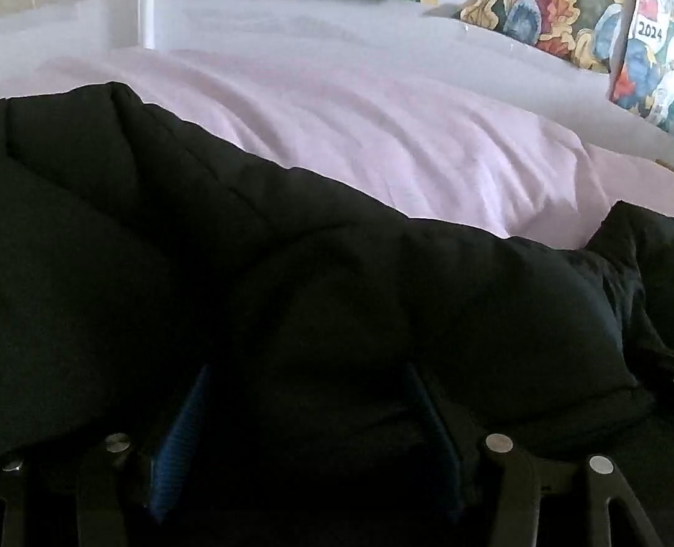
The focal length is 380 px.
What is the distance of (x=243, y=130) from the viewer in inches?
5.99

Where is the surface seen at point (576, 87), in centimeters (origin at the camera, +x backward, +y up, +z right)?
(-35.9, 22.5, 30.1)

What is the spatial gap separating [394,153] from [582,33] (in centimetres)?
37.5

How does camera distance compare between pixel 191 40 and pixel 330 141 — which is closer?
pixel 330 141

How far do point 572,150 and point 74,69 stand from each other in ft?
1.330

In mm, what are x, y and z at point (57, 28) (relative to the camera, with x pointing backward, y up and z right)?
(-242, 249, -272)

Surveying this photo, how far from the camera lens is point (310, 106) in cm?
17.7

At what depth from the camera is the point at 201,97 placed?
156mm

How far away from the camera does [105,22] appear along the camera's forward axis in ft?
0.835

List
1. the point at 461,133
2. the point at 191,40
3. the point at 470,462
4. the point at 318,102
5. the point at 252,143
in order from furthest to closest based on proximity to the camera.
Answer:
the point at 191,40, the point at 461,133, the point at 318,102, the point at 252,143, the point at 470,462

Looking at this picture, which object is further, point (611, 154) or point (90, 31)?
point (611, 154)

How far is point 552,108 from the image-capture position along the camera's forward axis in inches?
14.85

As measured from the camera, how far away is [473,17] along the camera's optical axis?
30.5 cm

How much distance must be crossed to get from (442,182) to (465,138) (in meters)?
0.068

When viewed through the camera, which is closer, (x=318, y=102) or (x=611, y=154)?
(x=318, y=102)

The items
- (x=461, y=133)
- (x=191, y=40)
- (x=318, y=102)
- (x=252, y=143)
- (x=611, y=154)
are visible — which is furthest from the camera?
(x=611, y=154)

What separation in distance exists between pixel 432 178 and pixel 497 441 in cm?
13.5

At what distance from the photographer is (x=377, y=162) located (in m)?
0.170

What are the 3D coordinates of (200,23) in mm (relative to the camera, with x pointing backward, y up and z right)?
(-280, 232, -120)

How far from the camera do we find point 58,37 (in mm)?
249

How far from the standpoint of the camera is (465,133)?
9.24 inches

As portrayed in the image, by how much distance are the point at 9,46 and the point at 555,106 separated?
62.9 centimetres

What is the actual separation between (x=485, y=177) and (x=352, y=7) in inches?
8.64
